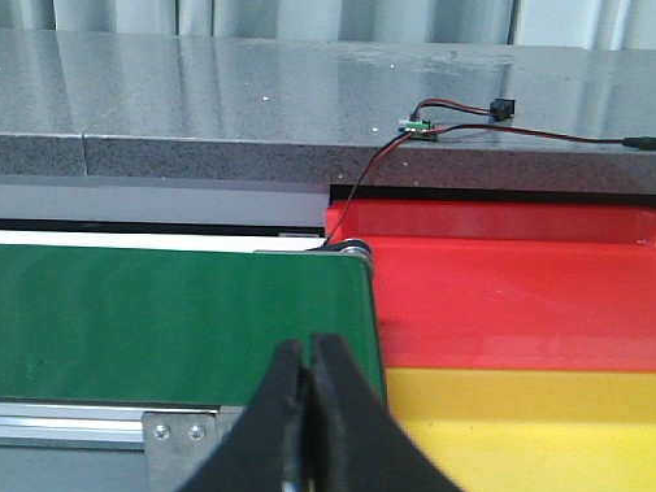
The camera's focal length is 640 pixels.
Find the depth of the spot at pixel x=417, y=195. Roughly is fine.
601 millimetres
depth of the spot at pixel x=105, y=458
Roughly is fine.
301 millimetres
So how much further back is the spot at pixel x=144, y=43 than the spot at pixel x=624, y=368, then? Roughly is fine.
653 millimetres
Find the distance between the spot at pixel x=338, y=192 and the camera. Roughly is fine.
591 millimetres
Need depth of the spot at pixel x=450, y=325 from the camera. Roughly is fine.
475 millimetres
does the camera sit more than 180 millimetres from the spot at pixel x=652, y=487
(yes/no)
yes
